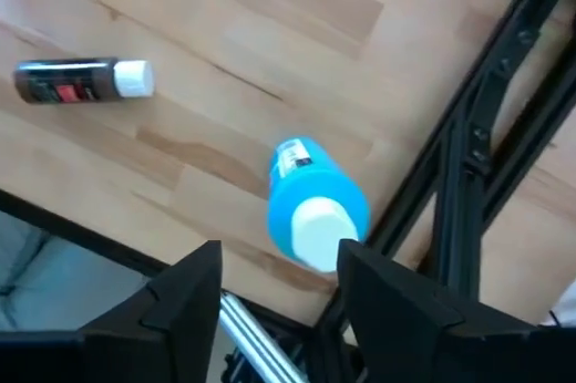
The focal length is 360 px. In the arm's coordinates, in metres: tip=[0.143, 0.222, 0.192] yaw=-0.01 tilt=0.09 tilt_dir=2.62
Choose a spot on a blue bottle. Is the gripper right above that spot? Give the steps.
Blue bottle: pixel (318, 206)
Going straight down, the gripper lands at: (287, 190)
Gap right in the image ≈ 0.013 m
Gap up in the image ≈ -0.003 m
Image right, in the arm's axes = (cos(yaw), sin(yaw)) = (cos(-0.01), sin(-0.01)) = (1.000, -0.010)
Image up, in the arm's axes = (-sin(yaw), cos(yaw)) = (0.010, 1.000)
Move = gap right × image right + gap up × image up = 0.013 × (1.000, -0.010) + (-0.003) × (0.010, 1.000) = (0.013, -0.003) m
Target = tip + move = (0.143, 0.222) + (0.013, -0.003) = (0.156, 0.219) m
Distance to move = √(0.013² + (-0.003)²) = 0.013 m
Lined up (within 0.02 m)? 0.013 < 0.02, so yes
